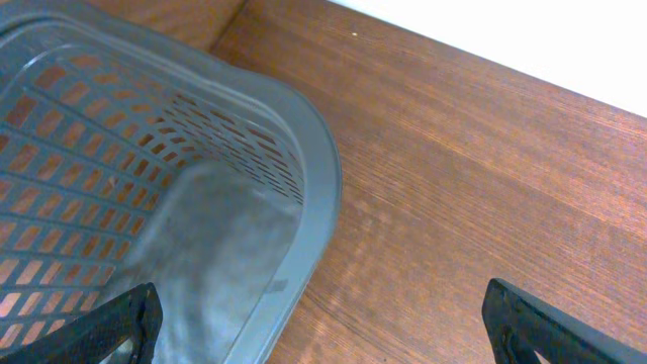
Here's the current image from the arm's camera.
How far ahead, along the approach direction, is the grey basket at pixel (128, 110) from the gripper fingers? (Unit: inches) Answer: ~10.4 inches
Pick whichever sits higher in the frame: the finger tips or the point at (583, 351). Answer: The finger tips
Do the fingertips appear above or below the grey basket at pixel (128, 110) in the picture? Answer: Below
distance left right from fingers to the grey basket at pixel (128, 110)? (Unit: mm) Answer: Left by 203 millimetres
